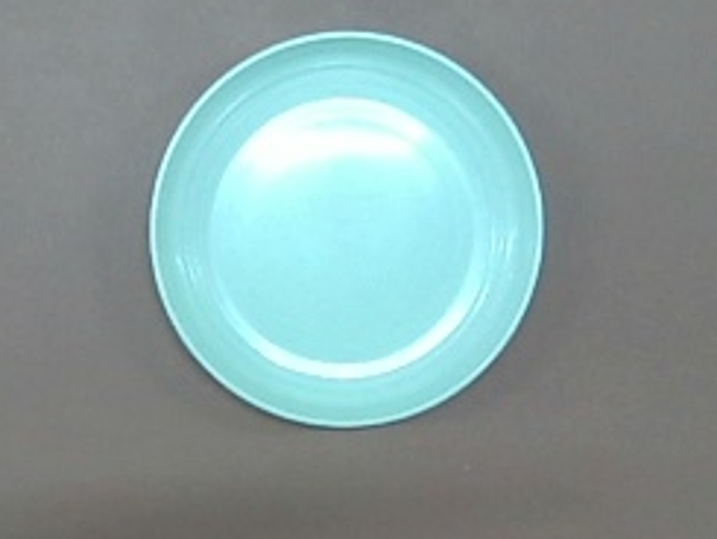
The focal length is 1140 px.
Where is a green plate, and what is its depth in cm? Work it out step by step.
Pixel: (349, 191)
Endpoints: (346, 33), (346, 426)
Span in the image = 426 − 33 = 393 px
Real span ≈ 19.7 cm
Depth = focal length × real span ÷ span in the image = 1140 × 19.7 ÷ 393 = 57.1 cm
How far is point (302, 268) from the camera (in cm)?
59.1
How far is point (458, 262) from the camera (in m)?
0.592
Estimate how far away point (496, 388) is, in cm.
60.6
